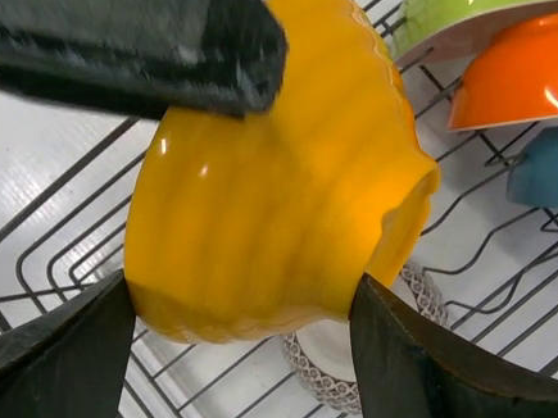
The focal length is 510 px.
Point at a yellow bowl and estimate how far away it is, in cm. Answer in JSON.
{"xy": [262, 213], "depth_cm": 12.6}
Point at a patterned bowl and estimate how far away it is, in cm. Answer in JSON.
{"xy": [316, 350], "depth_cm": 30.0}
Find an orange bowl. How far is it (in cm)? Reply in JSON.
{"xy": [554, 66], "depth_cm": 26.1}
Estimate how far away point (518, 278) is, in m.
0.373
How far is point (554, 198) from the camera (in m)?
0.280
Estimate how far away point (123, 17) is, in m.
0.070
